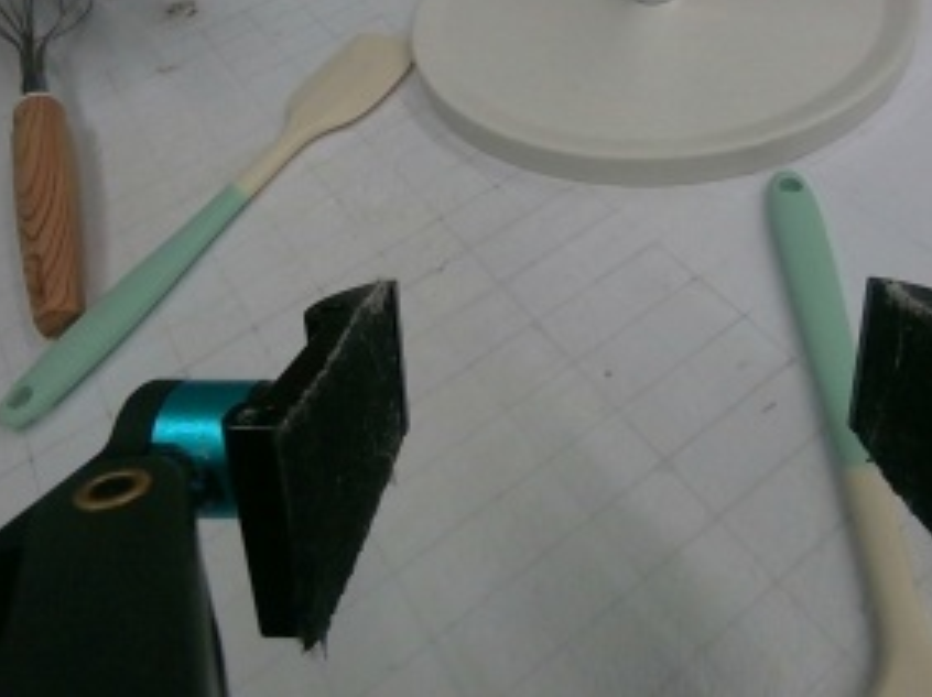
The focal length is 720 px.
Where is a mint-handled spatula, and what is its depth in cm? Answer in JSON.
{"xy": [351, 80], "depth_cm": 30.5}
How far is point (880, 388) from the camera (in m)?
0.095
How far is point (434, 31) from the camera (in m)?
0.301
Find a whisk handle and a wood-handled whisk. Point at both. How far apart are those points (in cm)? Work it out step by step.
Whisk handle: pixel (41, 140), depth ≈ 27.6 cm
Wood-handled whisk: pixel (31, 11), depth ≈ 38.4 cm
Difference across the image ≈ 12.6 cm
Depth difference = 38.4 − 27.6 = 10.8 cm
Total distance = √(difference across the image² + depth difference²) = √(12.6² + 10.8²) = 16.6 cm
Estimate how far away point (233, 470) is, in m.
0.068
